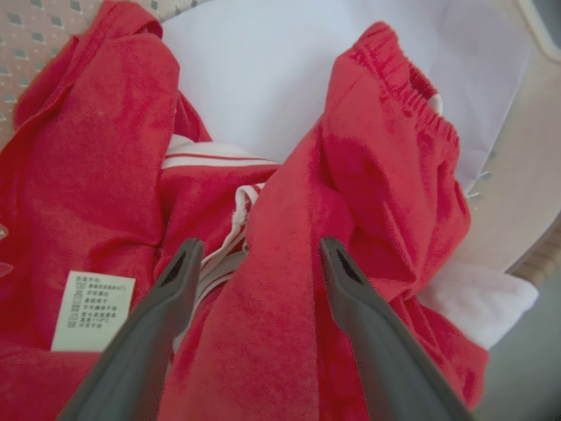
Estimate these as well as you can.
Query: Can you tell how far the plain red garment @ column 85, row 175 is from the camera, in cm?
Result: ~14.7 cm
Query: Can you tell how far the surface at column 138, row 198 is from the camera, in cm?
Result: ~14.7 cm
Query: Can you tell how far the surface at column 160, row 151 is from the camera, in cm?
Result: ~15.4 cm
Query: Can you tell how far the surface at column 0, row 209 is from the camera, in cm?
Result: ~14.9 cm
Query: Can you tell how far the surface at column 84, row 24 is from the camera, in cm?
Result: ~15.4 cm
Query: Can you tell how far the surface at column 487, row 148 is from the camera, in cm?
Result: ~15.9 cm
